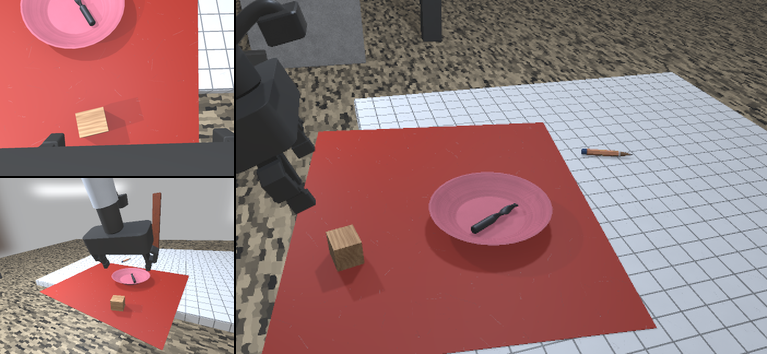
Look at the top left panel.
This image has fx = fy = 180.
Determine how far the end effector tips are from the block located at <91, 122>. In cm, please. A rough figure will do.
roughly 13 cm

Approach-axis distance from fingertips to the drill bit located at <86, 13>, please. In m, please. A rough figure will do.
roughly 0.20 m

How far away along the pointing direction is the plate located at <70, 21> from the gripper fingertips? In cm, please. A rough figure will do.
roughly 21 cm

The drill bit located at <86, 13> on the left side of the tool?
yes

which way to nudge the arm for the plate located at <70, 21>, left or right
left

